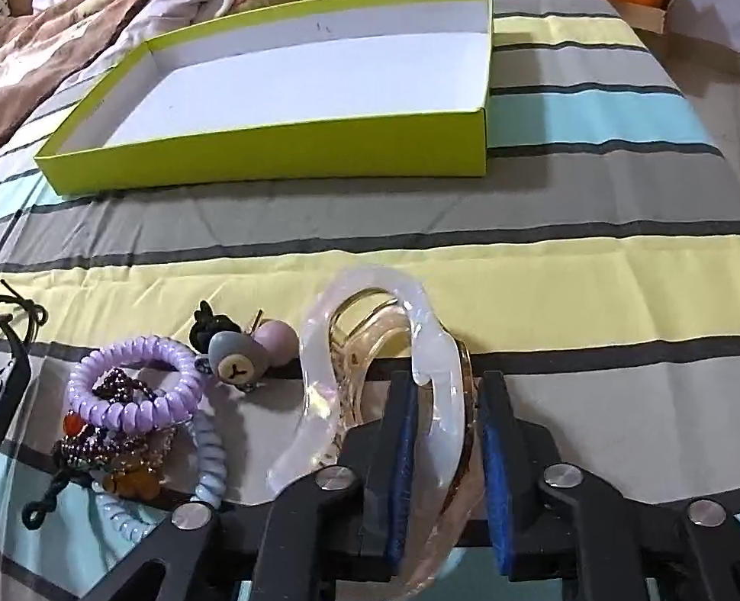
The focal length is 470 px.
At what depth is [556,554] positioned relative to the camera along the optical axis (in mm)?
63

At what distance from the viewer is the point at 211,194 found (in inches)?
8.59

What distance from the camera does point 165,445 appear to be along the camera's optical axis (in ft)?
0.46

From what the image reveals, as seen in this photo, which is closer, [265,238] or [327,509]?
[327,509]

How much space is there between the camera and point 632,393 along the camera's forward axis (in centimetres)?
12.3

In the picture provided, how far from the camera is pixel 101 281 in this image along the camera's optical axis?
0.20 meters

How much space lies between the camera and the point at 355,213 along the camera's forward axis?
189 millimetres

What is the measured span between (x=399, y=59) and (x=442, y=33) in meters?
0.04

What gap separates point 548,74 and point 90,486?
0.957 feet

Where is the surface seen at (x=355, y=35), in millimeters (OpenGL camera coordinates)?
(-15, 177, -282)

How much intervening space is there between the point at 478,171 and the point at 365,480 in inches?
5.49

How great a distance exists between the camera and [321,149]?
0.19 meters

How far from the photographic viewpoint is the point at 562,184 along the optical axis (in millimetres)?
175

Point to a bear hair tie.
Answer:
[237, 361]

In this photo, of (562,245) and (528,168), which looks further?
(528,168)

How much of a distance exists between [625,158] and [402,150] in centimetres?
9.8

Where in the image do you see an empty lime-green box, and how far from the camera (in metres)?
(264, 155), 0.197 metres

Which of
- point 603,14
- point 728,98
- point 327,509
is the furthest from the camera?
point 728,98

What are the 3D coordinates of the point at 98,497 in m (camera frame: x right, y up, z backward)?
(-0.104, -0.074, -0.143)
